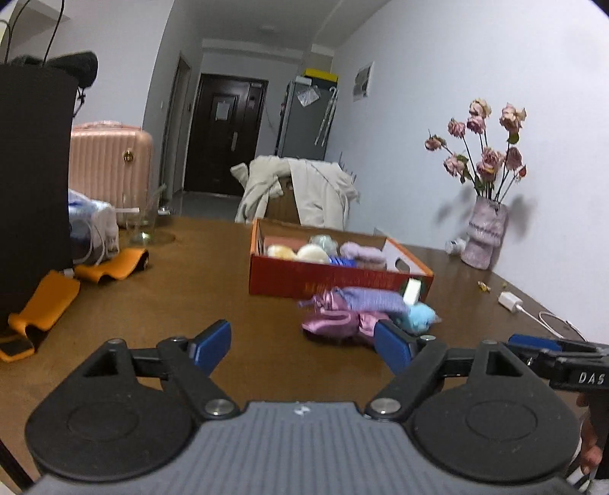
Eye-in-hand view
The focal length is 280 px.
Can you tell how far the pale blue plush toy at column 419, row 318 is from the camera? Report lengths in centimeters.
Approx. 40.1cm
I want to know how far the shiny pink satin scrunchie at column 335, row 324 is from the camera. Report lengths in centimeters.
Approx. 34.4cm
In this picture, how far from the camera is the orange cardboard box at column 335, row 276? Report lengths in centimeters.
Approx. 44.4cm
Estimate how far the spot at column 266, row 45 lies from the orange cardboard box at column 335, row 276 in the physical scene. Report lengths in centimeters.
Approx. 467.5cm
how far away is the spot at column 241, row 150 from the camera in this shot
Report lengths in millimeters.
Approx. 4514mm
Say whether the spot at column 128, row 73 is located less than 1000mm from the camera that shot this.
No
